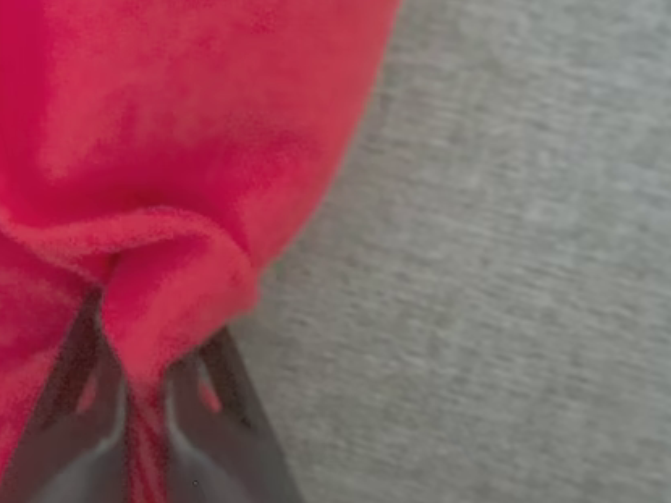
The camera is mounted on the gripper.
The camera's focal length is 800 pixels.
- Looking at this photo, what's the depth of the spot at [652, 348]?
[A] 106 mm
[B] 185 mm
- A
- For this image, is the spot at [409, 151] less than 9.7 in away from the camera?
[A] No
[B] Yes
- B
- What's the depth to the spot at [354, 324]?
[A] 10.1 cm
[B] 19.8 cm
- A
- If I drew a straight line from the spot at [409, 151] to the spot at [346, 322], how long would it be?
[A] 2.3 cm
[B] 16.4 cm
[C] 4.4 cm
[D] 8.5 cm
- A
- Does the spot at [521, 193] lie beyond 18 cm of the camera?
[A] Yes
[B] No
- B
